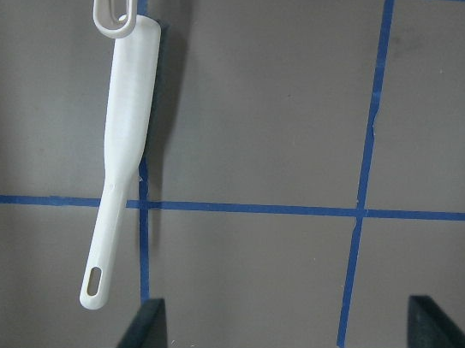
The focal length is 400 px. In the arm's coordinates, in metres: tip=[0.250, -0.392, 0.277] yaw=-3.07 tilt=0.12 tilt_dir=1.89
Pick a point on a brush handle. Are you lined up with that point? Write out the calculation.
Brush handle: at (136, 50)
Going straight down, the gripper lands at: (259, 163)
Offset right in the image ≈ -0.110 m
Offset up in the image ≈ 0.117 m
Image right, in the arm's axes = (cos(yaw), sin(yaw)) = (cos(-3.07), sin(-3.07)) = (-0.997, -0.072)
Image up, in the arm's axes = (-sin(yaw), cos(yaw)) = (0.072, -0.997)
Move = offset right × image right + offset up × image up = -0.110 × (-0.997, -0.072) + 0.117 × (0.072, -0.997) = (0.118, -0.109) m
New position = tip + move = (0.250, -0.392) + (0.118, -0.109) = (0.368, -0.501) m
Distance to move = √(0.118² + (-0.109)²) = 0.161 m
Lined up (within 0.02 m)? 0.161 ≥ 0.02, so no
